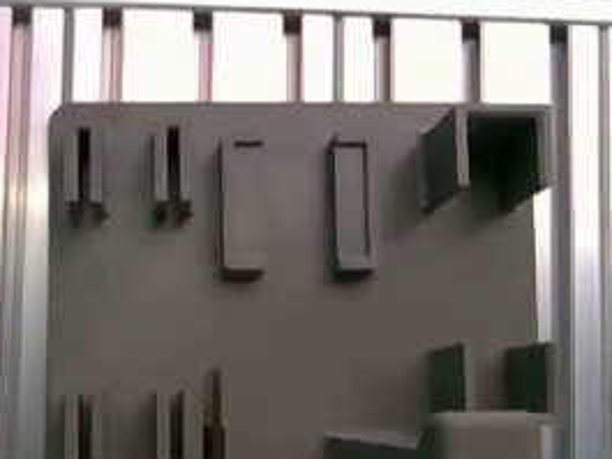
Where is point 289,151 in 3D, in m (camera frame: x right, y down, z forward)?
(-0.008, -0.032, 0.402)

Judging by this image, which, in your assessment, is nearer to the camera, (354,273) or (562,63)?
(354,273)

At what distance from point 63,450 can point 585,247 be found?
0.241 meters

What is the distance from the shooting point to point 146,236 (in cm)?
38.4

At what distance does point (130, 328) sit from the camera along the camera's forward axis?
0.375 meters

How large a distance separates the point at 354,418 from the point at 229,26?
0.178m

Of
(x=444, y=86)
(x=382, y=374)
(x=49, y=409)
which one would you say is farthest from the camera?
(x=444, y=86)

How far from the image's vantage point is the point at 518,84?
0.434 m

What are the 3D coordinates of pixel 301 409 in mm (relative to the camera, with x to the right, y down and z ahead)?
(-2, 75, 381)

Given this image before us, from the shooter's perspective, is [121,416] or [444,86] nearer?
[121,416]

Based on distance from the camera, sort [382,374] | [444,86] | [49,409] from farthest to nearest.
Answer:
[444,86] → [382,374] → [49,409]

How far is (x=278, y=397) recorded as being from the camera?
1.247 feet

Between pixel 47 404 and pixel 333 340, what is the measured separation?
0.403 ft

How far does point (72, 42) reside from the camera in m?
0.402

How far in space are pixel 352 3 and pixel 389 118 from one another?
5.6cm

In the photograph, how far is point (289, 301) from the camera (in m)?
0.389

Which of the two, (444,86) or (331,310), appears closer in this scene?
(331,310)

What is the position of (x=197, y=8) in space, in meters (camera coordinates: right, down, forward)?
(-0.048, -0.096, 0.415)

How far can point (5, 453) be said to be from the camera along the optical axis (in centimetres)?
36.1

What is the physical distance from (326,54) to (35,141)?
132mm

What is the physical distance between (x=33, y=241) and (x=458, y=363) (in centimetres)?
18.0

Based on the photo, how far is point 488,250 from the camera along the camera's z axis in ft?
1.344

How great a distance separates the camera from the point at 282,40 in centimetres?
42.2
